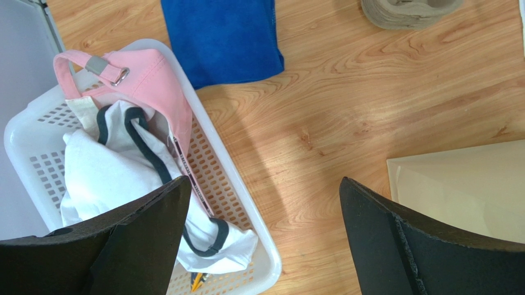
fingertips to the white basket at column 261, row 258, forward component along the gripper's pointing direction only, in metres? A rough figure will do. Digits only.
Answer: 0.04
